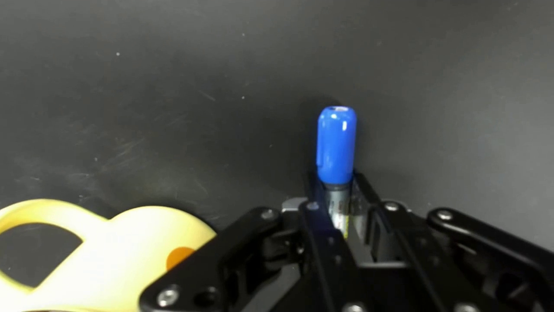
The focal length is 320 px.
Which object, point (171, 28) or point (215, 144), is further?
point (215, 144)

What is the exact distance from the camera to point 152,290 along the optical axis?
0.084 metres

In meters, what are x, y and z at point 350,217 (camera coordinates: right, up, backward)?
(0.041, -0.034, -0.182)

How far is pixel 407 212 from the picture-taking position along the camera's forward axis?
126 millimetres

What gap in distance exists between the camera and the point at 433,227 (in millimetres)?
118

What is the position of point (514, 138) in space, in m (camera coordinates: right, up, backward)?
(0.121, 0.010, -0.163)

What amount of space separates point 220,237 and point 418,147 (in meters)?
0.115

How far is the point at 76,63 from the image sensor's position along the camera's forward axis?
0.515ft

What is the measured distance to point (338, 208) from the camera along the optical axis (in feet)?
0.527

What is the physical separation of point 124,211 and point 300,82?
12.7cm

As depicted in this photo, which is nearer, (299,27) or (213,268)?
(213,268)

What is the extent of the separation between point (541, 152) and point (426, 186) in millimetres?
58

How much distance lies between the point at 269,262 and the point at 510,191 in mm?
142

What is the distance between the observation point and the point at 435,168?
6.73 inches

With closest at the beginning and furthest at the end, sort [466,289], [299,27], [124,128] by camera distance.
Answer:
[466,289] → [299,27] → [124,128]

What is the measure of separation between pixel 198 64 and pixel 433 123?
0.397ft

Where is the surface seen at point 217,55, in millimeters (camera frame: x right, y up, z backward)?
(-30, 49, -153)

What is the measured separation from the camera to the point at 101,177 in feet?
0.596

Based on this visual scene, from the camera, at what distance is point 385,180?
175 millimetres

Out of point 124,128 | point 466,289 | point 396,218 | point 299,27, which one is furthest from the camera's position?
point 124,128

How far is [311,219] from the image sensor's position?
11.7 cm

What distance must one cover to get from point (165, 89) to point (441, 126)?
14.1 cm

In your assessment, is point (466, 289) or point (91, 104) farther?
point (91, 104)
